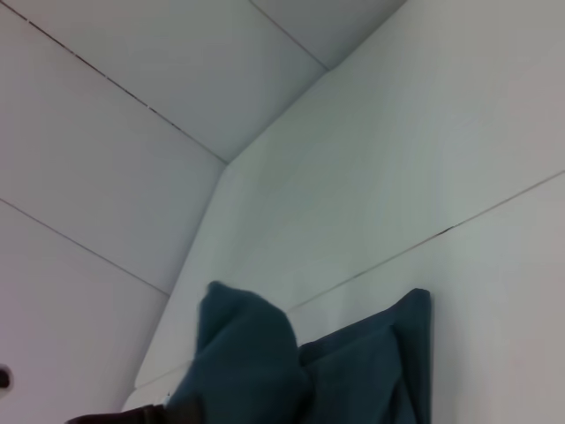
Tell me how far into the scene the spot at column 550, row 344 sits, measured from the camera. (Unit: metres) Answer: 0.330 metres.
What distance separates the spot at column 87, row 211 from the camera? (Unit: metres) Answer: I'd estimate 1.048 metres.
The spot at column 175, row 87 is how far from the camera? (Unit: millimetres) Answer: Approximately 1158 millimetres.
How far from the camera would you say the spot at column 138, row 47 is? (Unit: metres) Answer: 1.092 metres or so.
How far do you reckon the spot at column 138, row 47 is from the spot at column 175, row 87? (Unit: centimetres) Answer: I get 11.1 centimetres.
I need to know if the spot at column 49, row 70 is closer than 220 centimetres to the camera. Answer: Yep
